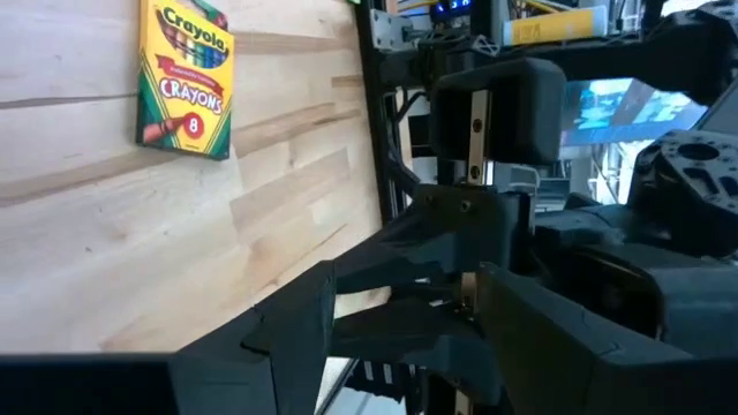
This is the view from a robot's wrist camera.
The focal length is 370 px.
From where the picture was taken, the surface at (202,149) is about 0.263 meters away.
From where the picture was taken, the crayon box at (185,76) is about 0.249 meters away.
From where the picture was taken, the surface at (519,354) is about 0.081 meters away.
